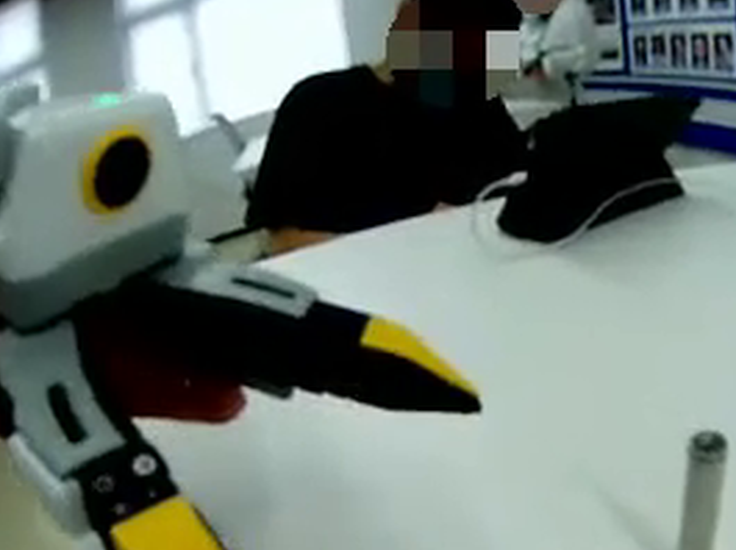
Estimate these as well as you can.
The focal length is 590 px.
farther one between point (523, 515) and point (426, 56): point (426, 56)
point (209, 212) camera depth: 454.4 centimetres
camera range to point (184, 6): 405.0 centimetres
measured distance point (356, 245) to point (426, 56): 50.4 centimetres
